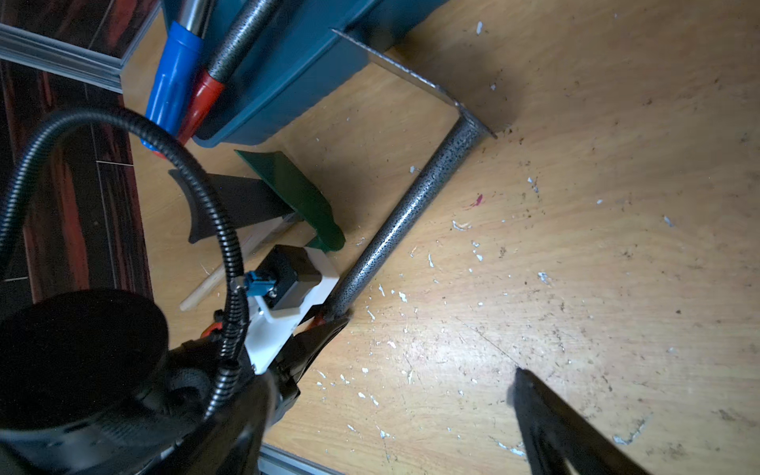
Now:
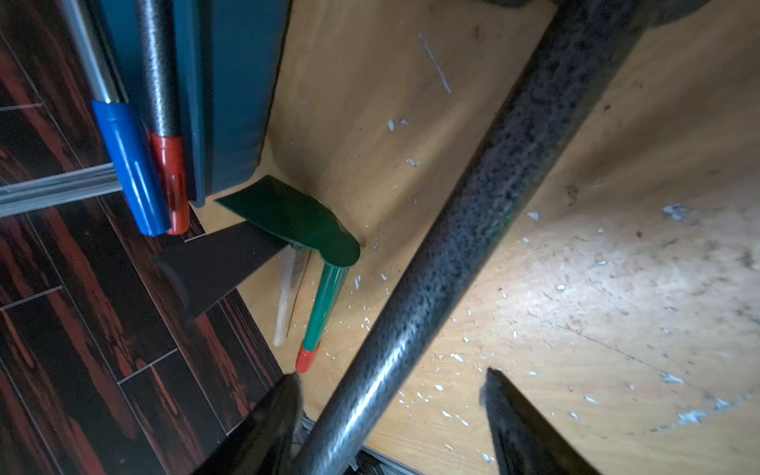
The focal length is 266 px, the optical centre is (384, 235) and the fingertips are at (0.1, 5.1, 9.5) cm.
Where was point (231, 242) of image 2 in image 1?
[236, 190]
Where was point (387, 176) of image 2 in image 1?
[392, 198]
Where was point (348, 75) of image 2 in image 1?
[395, 124]
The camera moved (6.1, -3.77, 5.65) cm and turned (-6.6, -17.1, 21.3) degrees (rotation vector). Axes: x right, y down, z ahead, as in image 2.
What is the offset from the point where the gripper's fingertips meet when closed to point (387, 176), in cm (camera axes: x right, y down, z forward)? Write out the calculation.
In image 1: (392, 198)
Lens distortion: small
Without the rotation = (392, 198) rotated by (6.6, 17.1, -21.3) degrees = (453, 148)
Shift in x = 453 - 387 = 66 px
Pixels from centre = 453 - 384 = 69 px
Depth = (focal length · move right - pixels from centre · move ahead) / shift = (266 · 6.1 - 69 · 5.65) / 66 = (1622.6 - 389.85) / 66 = 1232.75 / 66 = 18.7 cm
Right of the camera ≈ 0.2 cm
Down from the camera ≈ -3.8 cm
From the fingertips = (right, down, depth) - fingertips = (0.2, -3.8, 18.7) - (0.1, 5.1, 9.5) = (0.1, -8.9, 9.2) cm
Between the fingers? no
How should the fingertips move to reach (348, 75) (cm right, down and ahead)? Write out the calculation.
In image 1: (395, 124)
Lens distortion: small
Without the rotation = (395, 124) rotated by (6.6, 17.1, -21.3) degrees = (427, 70)
Shift in x = 427 - 348 = 79 px
Pixels from centre = 427 - 384 = 43 px
Depth = (focal length · move right - pixels from centre · move ahead) / shift = (266 · 6.1 - 43 · 5.65) / 79 = (1622.6 - 242.95) / 79 = 1379.65 / 79 = 17.5 cm
Right of the camera ≈ -2.4 cm
Down from the camera ≈ -9.8 cm
From the fingertips = (right, down, depth) - fingertips = (-2.4, -9.8, 17.5) - (0.1, 5.1, 9.5) = (-2.5, -14.9, 8.0) cm
Between the fingers? no
